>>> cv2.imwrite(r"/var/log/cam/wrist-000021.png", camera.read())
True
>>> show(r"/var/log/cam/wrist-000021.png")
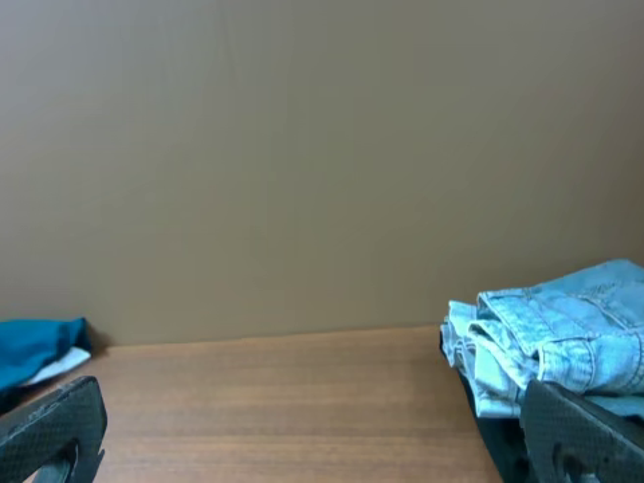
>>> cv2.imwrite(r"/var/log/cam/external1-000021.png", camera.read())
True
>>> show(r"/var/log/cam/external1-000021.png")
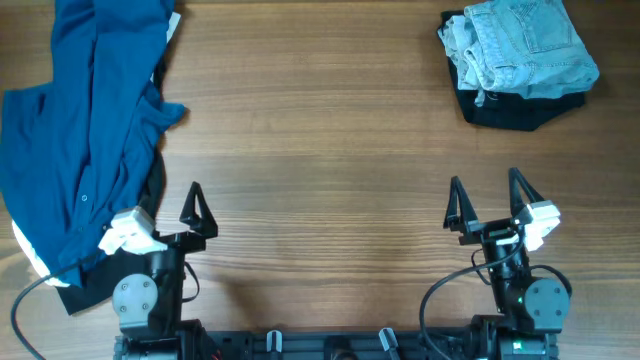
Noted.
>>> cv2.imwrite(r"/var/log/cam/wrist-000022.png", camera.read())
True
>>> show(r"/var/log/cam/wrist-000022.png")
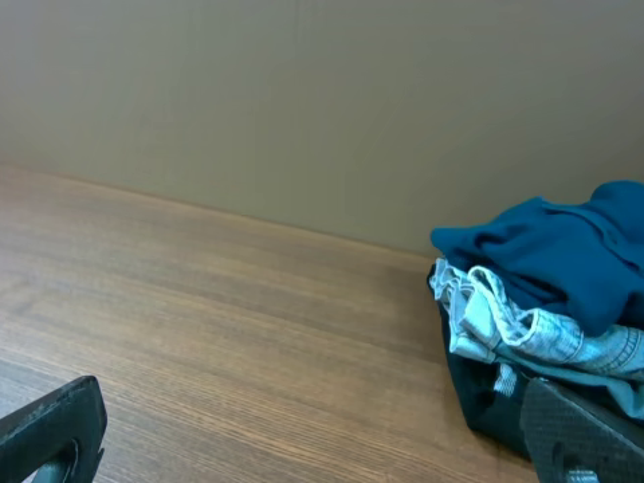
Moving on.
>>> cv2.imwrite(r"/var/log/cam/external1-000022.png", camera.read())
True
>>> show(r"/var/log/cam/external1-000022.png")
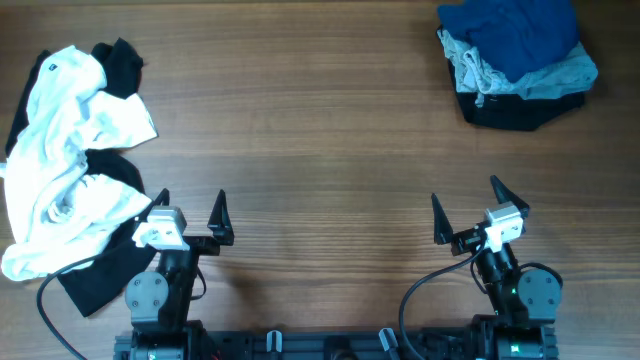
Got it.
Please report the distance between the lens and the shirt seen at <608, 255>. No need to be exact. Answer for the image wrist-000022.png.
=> about 33 centimetres
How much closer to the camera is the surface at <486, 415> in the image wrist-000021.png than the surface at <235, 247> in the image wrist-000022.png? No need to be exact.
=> 21 centimetres
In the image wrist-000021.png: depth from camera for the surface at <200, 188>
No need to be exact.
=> about 63 centimetres
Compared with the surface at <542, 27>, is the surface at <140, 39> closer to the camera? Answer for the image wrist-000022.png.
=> nope
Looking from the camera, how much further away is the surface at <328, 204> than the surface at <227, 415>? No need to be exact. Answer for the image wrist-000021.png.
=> about 9 centimetres
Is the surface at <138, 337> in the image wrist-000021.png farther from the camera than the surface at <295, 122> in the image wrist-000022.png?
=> yep
